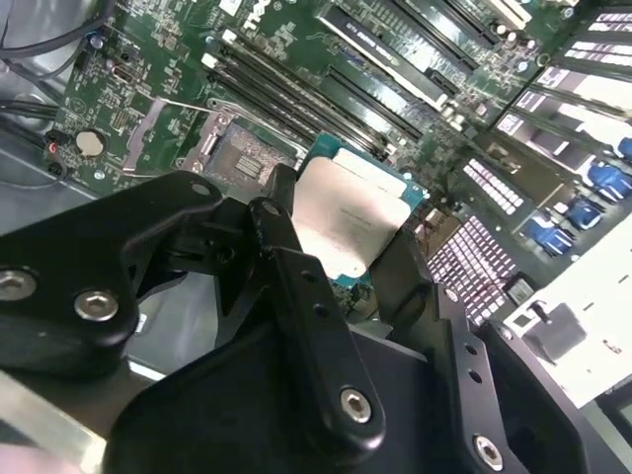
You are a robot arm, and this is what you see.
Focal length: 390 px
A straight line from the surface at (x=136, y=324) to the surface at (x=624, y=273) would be 18.8 in long.
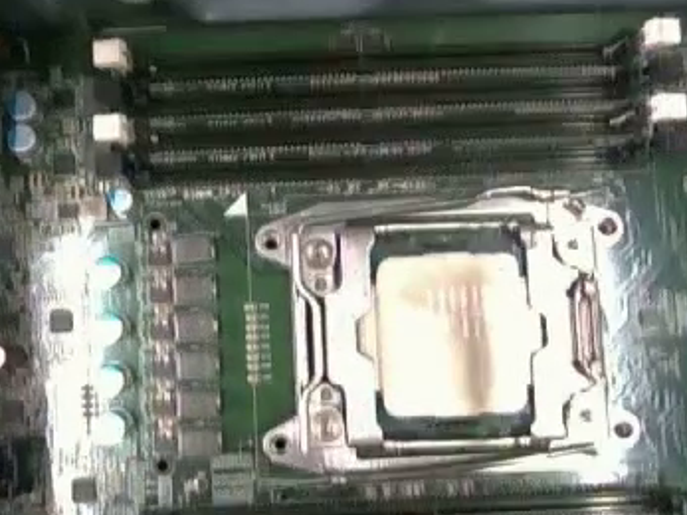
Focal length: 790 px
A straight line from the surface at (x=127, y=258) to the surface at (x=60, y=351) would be 1.3 in long.
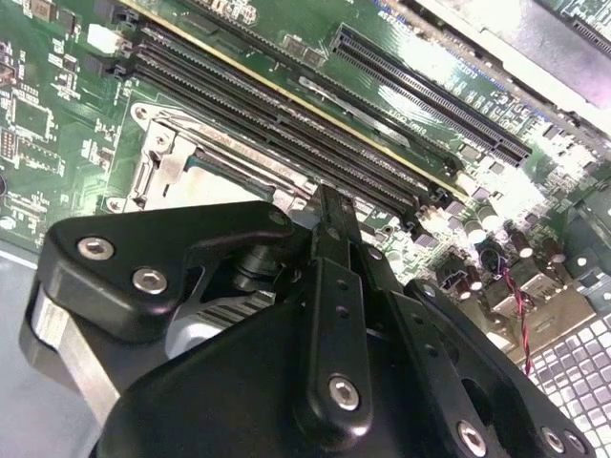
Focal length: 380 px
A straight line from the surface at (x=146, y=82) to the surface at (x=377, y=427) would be 5.9 in long.
